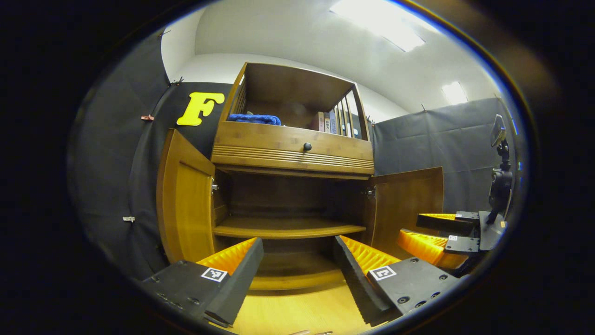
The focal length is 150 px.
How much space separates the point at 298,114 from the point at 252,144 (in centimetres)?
61.4

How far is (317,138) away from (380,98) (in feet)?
7.998

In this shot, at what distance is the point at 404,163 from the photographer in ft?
3.389

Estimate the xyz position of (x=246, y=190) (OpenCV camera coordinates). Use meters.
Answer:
(-0.259, 0.122, 0.727)

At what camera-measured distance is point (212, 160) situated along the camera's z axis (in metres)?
0.382

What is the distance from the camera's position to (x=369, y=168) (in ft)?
1.690

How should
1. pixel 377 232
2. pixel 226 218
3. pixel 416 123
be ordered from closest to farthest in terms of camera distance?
pixel 377 232
pixel 226 218
pixel 416 123

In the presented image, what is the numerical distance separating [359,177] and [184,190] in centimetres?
52.6

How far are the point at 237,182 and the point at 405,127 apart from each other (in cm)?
145.1

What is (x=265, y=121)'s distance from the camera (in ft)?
1.680

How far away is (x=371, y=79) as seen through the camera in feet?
5.729

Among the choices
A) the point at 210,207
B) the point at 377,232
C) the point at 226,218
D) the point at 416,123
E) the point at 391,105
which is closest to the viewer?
the point at 210,207

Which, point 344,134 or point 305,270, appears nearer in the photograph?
point 305,270

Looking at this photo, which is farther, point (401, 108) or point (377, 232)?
point (401, 108)

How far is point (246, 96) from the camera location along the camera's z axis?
2.636ft

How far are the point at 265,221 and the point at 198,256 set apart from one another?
1.290 feet

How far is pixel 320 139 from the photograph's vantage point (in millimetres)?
492

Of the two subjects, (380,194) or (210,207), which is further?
(380,194)

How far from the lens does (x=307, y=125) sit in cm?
93.4

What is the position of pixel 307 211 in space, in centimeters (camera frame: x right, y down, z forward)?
(6.3, 26.2, 78.8)

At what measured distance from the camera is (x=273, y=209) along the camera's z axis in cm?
74.4

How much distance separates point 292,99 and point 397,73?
78.93 inches

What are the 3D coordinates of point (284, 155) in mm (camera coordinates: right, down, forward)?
(-37, -48, 446)
